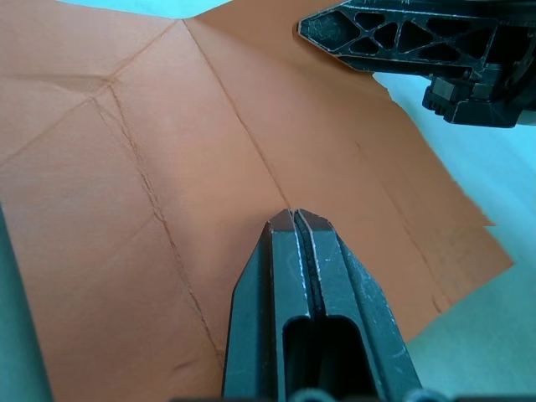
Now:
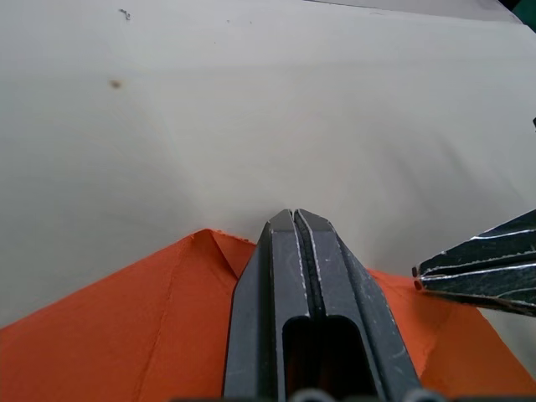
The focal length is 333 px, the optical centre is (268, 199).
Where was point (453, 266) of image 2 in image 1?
moved
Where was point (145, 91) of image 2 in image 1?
out of view
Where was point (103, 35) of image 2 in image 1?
out of view
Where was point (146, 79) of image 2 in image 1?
out of view
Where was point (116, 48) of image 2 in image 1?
out of view
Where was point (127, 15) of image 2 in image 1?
out of view
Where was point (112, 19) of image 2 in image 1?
out of view
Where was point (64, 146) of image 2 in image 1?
out of view
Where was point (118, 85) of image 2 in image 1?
out of view
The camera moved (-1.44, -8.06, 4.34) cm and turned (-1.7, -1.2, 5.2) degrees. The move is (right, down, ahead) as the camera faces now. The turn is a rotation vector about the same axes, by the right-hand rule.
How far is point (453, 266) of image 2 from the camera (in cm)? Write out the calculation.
Match in image 1: it moved, so can't triangulate
Depth ≈ 9.7 cm
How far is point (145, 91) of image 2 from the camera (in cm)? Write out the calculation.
Match in image 1: out of view, so can't triangulate
Depth ≈ 11.5 cm
